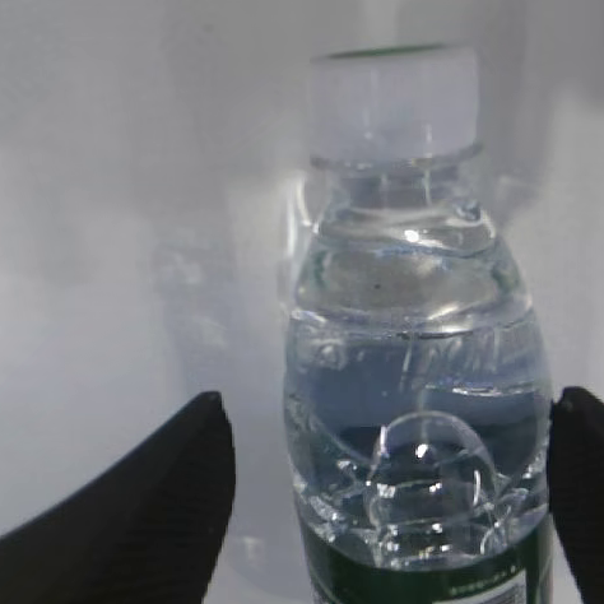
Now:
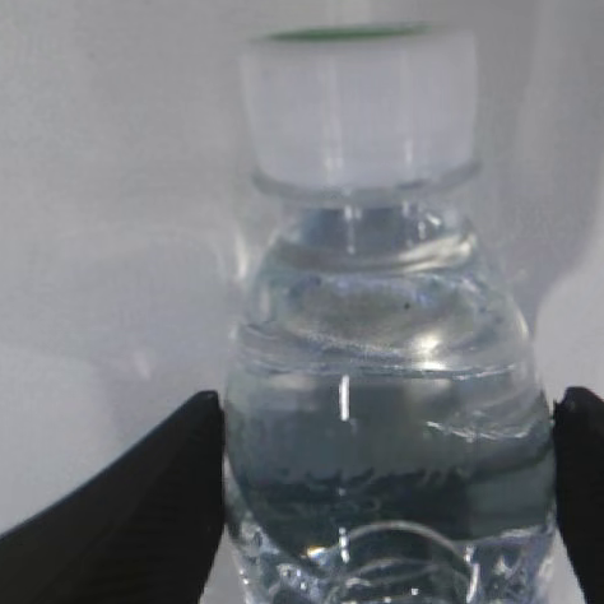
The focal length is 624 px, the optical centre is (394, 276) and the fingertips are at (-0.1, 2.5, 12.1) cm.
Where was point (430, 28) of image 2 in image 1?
[444, 45]
